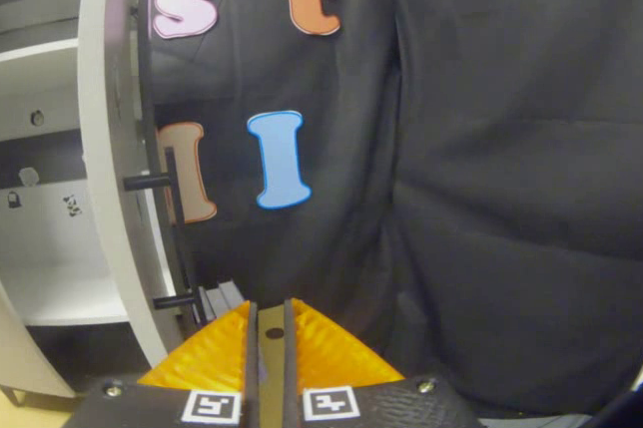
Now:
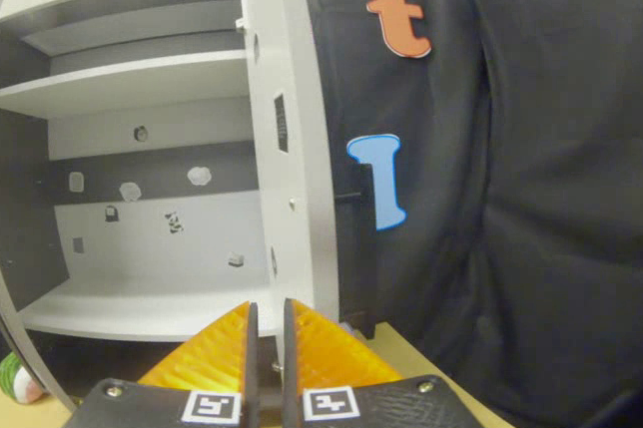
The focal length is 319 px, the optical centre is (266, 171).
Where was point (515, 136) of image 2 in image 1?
[425, 114]
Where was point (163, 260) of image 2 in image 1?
[64, 245]
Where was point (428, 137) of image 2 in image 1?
[333, 114]
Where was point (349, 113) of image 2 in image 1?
[251, 89]
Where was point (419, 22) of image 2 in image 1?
[331, 0]
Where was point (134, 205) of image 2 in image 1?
[33, 189]
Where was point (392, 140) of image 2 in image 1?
[295, 116]
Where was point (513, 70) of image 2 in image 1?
[426, 48]
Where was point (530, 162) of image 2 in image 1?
[440, 140]
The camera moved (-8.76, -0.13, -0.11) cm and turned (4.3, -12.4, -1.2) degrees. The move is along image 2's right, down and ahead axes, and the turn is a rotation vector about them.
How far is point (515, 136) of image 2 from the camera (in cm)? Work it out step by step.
Match in image 1: (425, 114)
Lens distortion: too large to triangulate
Estimated depth ≈ 65.7 cm
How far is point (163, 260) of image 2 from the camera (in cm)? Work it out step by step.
Match in image 1: (64, 245)
Lens distortion: too large to triangulate
Estimated depth ≈ 70.3 cm
